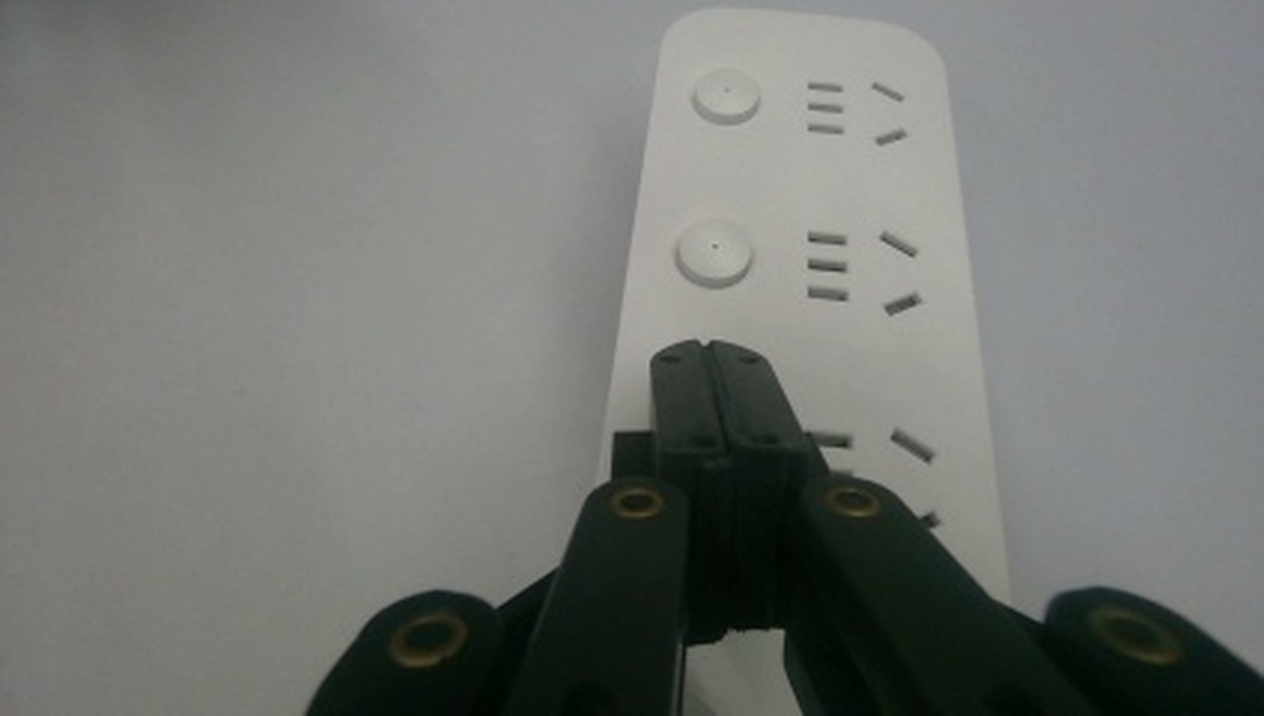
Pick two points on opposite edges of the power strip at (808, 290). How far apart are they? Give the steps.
Real span ≈ 6.5 cm
Opposite edges: (631, 265), (973, 315)
Apparent span = √((973 − 631)² + (315 − 265)²) = 346 px
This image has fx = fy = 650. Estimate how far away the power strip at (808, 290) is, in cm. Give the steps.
Depth = focal length × real span / apparent span = 650 × 6.5 / 346 = 12.2 cm
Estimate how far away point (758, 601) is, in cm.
7.6
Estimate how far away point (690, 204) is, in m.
0.132
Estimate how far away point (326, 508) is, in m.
0.135
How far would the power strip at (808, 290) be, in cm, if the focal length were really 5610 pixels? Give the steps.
Depth = focal length × real span / apparent span = 5610 × 6.5 / 346 = 105.4 cm
